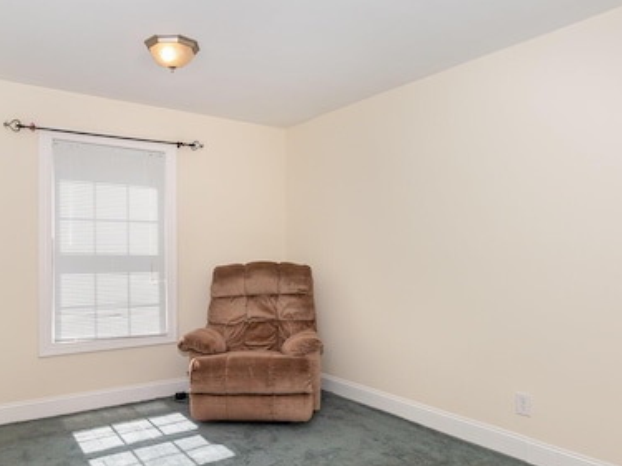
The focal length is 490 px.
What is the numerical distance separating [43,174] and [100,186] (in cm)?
41

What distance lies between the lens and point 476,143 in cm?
323

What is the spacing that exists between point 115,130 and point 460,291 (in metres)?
2.86

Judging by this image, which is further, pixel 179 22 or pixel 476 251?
pixel 476 251

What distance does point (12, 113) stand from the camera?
135 inches

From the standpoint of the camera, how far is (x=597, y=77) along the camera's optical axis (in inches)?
106

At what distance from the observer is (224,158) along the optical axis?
4504 mm

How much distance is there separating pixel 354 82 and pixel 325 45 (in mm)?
674

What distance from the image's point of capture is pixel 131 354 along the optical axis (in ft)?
12.7

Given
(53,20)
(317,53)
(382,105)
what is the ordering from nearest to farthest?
(53,20)
(317,53)
(382,105)

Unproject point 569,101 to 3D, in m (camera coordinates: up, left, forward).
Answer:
(0.69, -1.38, 2.79)

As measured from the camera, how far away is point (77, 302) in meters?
3.64

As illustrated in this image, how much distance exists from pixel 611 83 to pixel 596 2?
395 millimetres

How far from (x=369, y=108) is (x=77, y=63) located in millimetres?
2124

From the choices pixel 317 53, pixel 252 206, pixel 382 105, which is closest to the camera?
pixel 317 53

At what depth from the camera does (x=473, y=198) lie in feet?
10.6

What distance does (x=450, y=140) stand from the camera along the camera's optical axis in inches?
133

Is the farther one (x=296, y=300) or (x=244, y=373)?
(x=296, y=300)

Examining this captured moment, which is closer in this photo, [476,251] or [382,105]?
[476,251]

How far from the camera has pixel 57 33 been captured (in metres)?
2.72

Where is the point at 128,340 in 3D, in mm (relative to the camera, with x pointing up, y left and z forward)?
(-877, 1483, 3864)

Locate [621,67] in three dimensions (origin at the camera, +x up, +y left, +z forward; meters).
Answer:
(0.81, -1.53, 2.61)

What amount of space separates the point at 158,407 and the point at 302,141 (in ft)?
8.70
